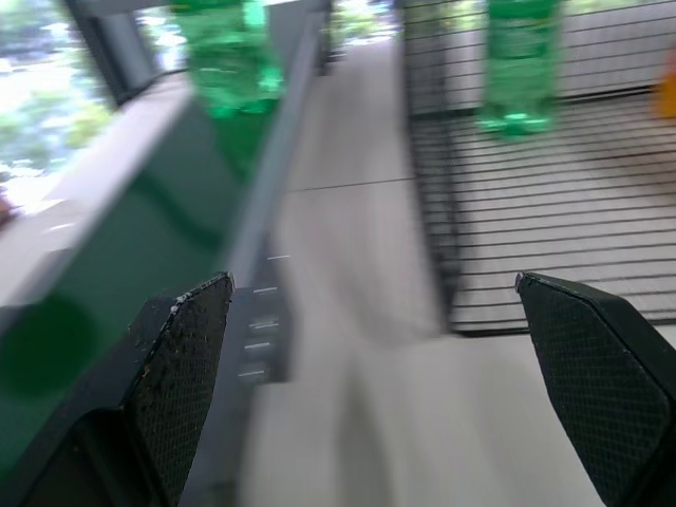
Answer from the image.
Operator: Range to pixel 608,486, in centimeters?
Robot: 6.8
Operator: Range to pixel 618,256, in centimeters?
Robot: 23.6
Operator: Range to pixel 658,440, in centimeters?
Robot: 5.7
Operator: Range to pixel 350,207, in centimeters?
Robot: 31.1
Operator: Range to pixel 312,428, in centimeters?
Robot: 18.4
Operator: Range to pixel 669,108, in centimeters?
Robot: 32.8
